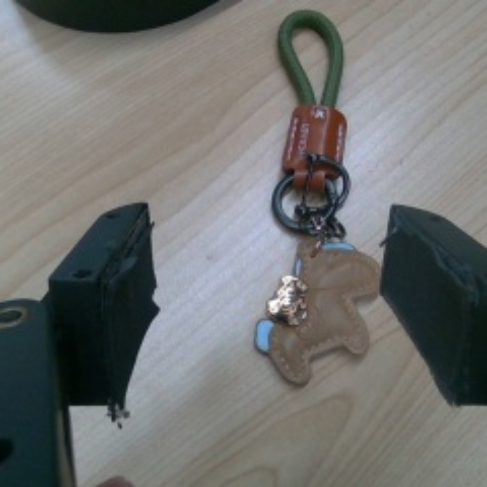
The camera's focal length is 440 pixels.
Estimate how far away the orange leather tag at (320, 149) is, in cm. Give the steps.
True span ≈ 2.4 cm
Edges: (288, 143), (341, 153)
Apparent span = √((341 − 288)² + (153 − 143)²) = 54 px
Depth = focal length × true span / apparent span = 440 × 2.4 / 54 = 19.6 cm
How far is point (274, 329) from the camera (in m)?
0.17
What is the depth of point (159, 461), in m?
0.16
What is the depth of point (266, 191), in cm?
19.6
